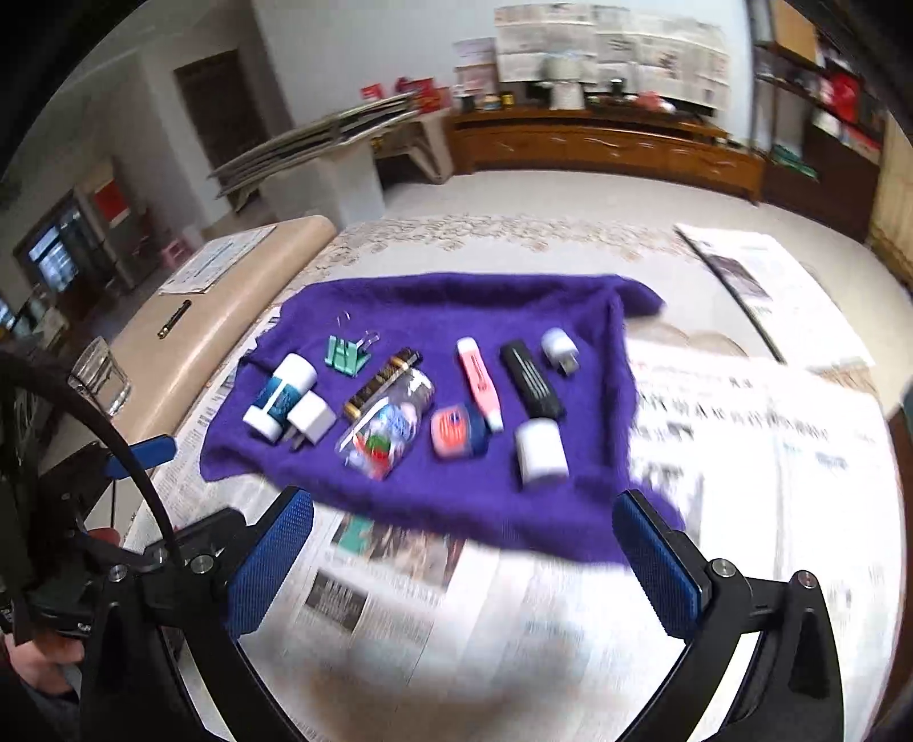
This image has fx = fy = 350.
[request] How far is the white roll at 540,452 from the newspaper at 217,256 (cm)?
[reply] approx. 69.0 centimeters
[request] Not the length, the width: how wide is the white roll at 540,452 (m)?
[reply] approx. 0.027 meters
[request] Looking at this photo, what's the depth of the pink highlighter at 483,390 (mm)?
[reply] approx. 253 millimeters
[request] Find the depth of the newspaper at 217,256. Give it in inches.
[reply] approx. 20.8 inches
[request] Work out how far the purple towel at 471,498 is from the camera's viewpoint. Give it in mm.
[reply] approx. 184 millimeters
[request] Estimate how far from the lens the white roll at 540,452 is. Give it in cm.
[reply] approx. 19.8 centimeters
